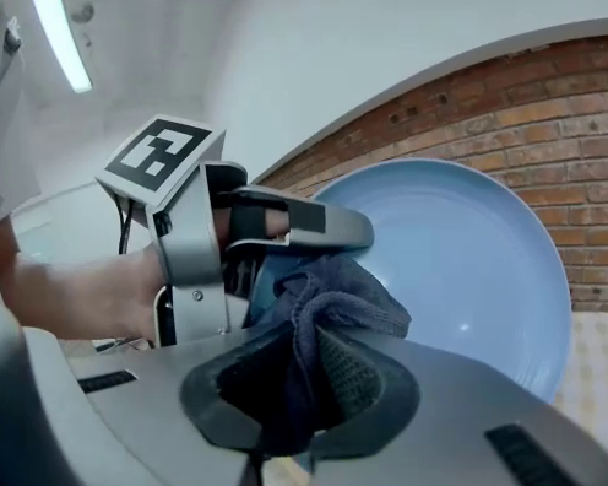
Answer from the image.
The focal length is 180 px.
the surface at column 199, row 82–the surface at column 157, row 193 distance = 3289 mm
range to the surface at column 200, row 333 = 91 mm
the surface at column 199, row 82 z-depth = 1922 mm
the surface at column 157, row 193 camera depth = 80 mm
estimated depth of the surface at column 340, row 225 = 126 mm
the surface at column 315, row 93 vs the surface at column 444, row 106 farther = the surface at column 315, row 93
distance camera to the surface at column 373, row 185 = 148 mm
